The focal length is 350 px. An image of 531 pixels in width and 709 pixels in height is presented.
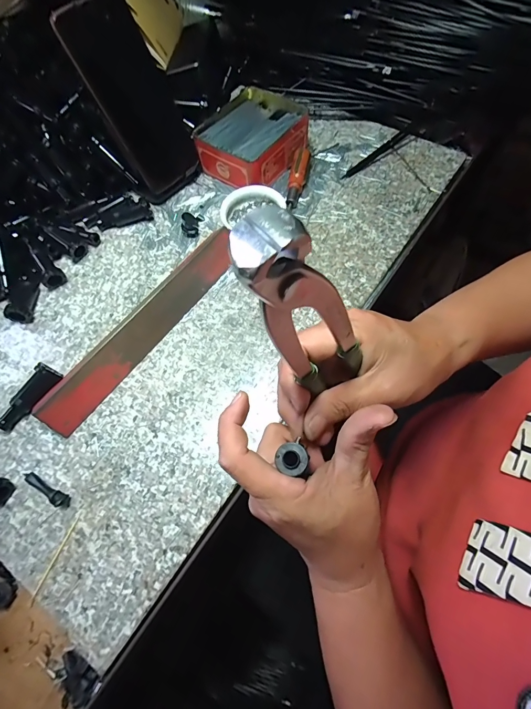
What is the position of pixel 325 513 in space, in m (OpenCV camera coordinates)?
(0.033, 0.086, 0.191)

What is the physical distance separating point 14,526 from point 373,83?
636 millimetres

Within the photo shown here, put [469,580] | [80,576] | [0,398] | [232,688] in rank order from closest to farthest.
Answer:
[469,580] → [80,576] → [0,398] → [232,688]

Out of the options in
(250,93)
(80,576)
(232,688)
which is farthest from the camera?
(232,688)

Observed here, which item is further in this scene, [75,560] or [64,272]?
[64,272]

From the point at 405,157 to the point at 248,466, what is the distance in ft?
1.503

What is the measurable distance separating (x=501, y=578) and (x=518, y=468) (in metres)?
0.065

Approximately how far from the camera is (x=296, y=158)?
0.434 m

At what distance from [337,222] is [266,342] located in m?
0.177

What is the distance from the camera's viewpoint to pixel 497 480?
0.730ft

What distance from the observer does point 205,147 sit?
424mm

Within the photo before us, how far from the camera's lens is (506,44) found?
1.402 feet

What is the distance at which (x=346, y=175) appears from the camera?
1.468ft

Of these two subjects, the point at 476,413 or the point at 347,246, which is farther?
the point at 347,246

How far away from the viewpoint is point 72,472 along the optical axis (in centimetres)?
30.7

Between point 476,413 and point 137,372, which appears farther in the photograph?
point 137,372

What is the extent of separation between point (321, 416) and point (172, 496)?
0.523ft

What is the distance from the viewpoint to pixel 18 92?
409 mm

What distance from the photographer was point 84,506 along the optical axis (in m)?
0.294

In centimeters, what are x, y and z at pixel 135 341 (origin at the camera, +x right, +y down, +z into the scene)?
(-12.8, -1.3, 34.5)

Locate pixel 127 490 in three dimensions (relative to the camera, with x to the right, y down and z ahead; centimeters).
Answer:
(-11.7, 11.5, 29.7)

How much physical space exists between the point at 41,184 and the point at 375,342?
0.447m

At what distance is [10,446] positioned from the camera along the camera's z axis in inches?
12.66
